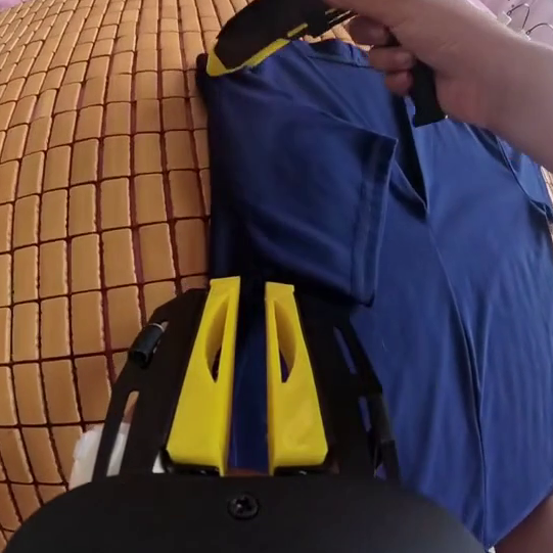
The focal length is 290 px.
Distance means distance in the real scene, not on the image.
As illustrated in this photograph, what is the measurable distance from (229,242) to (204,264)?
1.9 centimetres

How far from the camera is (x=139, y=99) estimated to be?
18.2cm

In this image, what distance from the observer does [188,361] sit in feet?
0.260

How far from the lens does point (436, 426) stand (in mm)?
173

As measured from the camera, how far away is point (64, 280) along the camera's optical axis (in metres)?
0.139

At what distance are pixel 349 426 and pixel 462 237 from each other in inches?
9.01

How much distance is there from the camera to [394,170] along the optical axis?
0.225 metres

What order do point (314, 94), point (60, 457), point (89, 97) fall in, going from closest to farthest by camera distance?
point (60, 457)
point (89, 97)
point (314, 94)

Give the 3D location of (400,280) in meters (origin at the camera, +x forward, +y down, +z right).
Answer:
(0.197, 0.003, 0.089)

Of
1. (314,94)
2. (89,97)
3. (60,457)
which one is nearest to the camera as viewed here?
(60,457)

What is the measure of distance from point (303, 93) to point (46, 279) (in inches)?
9.46

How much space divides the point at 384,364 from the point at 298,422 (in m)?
0.129

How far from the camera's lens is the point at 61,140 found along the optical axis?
0.517 ft

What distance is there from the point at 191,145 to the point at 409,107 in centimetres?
22.8

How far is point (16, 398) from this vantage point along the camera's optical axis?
4.44 inches

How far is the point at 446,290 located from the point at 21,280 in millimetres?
297

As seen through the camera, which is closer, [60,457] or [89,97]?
[60,457]

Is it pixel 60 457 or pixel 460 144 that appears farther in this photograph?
pixel 460 144

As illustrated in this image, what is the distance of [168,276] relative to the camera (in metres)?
0.156

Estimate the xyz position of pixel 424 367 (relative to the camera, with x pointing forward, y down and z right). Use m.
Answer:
(0.184, 0.063, 0.106)

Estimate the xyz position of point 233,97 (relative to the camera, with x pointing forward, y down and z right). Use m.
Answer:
(0.187, -0.132, -0.030)

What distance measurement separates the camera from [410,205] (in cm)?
21.9

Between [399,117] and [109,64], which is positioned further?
[399,117]
